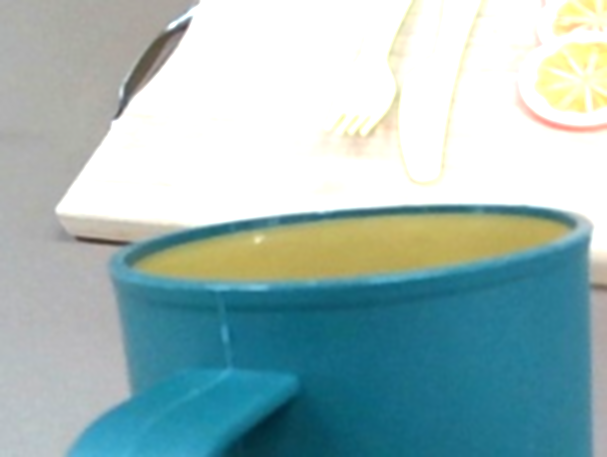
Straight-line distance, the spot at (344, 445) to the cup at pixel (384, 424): 0.6 centimeters.
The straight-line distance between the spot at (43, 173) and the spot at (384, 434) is 35.8 centimeters.
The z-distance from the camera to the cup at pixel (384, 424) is 10.1 centimeters.
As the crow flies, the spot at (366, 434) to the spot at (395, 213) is 6.6 centimeters.
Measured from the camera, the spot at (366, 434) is 10.1 centimeters away.
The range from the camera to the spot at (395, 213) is 16.1 centimeters.
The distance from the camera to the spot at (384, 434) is 10.2 centimeters.
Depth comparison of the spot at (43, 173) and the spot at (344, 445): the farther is the spot at (43, 173).
